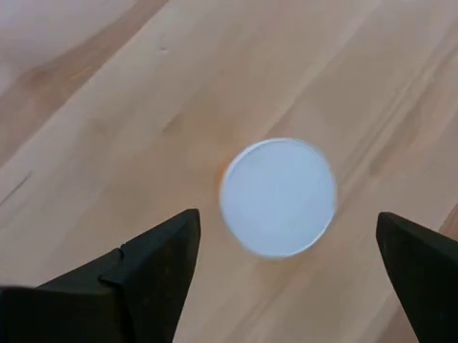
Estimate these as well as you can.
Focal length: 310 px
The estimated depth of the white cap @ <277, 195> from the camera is 0.116 m.
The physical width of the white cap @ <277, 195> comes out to 0.045 m.
